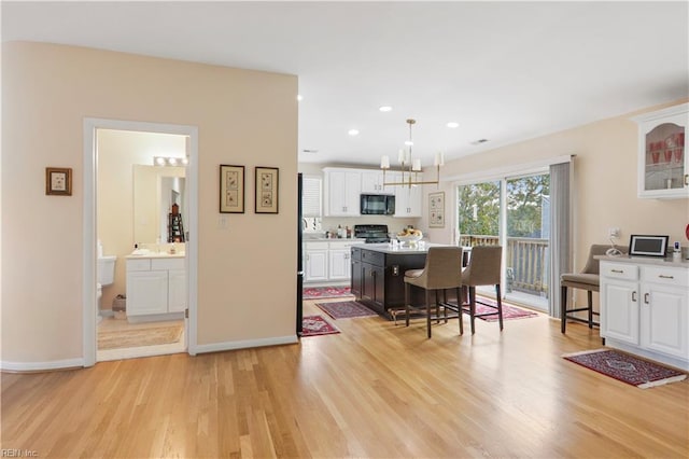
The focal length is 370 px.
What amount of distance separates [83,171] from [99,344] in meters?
1.68

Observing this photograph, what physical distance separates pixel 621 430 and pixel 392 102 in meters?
3.35

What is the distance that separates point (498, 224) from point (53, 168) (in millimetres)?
5746

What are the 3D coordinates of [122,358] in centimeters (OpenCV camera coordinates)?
(-190, 110, 320)

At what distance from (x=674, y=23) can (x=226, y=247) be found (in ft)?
12.1

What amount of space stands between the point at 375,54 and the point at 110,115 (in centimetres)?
221

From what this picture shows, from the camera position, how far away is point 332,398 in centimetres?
252

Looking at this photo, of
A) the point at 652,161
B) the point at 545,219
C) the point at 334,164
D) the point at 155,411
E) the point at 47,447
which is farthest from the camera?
the point at 334,164

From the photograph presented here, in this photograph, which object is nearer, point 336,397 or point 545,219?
point 336,397

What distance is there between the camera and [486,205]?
6.37m

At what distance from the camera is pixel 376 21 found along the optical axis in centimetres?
248

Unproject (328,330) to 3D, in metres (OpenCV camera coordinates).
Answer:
(-0.17, 1.11, 4.13)

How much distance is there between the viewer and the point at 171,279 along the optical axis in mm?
4465

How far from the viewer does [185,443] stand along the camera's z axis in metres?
1.98

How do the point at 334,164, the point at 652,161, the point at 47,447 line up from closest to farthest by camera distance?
1. the point at 47,447
2. the point at 652,161
3. the point at 334,164

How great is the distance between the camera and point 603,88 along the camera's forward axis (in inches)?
140

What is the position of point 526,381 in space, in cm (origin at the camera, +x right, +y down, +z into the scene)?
(137, 115, 282)

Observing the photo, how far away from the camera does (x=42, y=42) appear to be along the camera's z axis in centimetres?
289

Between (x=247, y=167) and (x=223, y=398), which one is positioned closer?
(x=223, y=398)

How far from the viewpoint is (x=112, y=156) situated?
15.1 feet

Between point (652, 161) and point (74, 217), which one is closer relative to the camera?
point (74, 217)

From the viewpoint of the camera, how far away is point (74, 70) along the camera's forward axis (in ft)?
9.78

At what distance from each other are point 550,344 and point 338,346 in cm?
212
